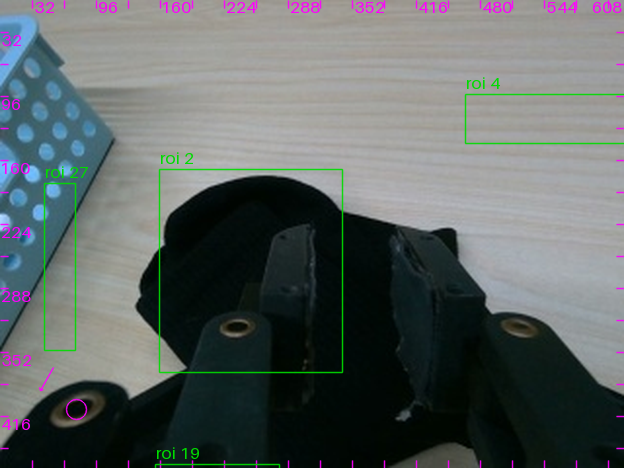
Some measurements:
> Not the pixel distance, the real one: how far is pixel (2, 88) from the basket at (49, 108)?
3.5 centimeters
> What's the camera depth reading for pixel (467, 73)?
24.4 centimeters
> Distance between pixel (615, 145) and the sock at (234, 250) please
18.9 centimeters
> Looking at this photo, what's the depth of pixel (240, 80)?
28.5 centimeters
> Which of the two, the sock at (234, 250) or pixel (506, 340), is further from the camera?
the sock at (234, 250)
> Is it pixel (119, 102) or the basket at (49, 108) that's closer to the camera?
the basket at (49, 108)
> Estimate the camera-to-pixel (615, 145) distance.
20.1 centimeters
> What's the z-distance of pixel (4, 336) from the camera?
22.5 centimeters
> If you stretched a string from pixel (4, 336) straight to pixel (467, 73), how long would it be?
29.3 centimeters
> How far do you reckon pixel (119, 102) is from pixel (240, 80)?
9.2 centimeters
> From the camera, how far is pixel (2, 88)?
19.6 centimeters
